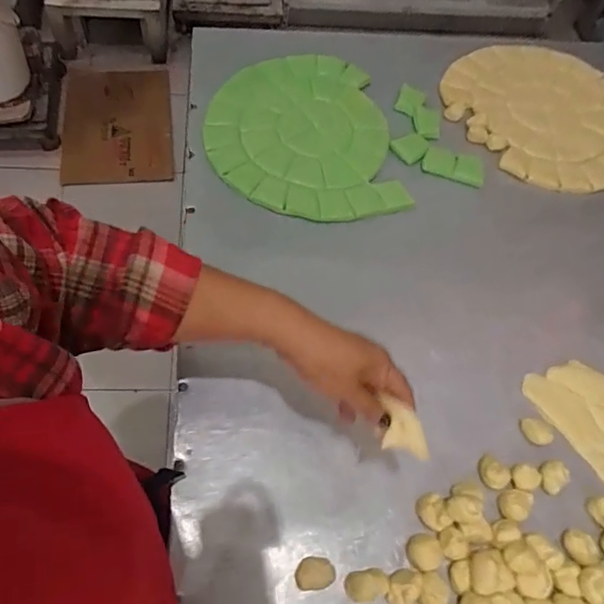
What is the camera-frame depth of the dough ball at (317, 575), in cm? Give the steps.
Opposite edges: (294, 574), (336, 574)
Real size across the view ≈ 3.9 cm
Size in pixels = 336 - 294 = 42 px
Focal length ≈ 510 px
Depth = focal length * real size / size in pixels = 510 * 3.9 / 42 = 47.4 cm
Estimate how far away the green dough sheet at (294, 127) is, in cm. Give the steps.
Opposite edges: (202, 137), (389, 137)
Real size across the view ≈ 26.5 cm
Size in pixels = 389 - 202 = 187 px
Depth = focal length * real size / size in pixels = 510 * 26.5 / 187 = 72.3 cm
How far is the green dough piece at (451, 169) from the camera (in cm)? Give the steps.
Opposite edges: (423, 156), (483, 175)
Real size across the view ≈ 8.9 cm
Size in pixels = sqrt((483 - 423)^2 + (175 - 156)^2) = 63 px
Depth = focal length * real size / size in pixels = 510 * 8.9 / 63 = 72.0 cm
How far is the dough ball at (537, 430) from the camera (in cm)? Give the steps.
Opposite edges: (520, 431), (553, 431)
Real size across the view ≈ 3.5 cm
Size in pixels = 553 - 520 = 33 px
Depth = focal length * real size / size in pixels = 510 * 3.5 / 33 = 54.1 cm
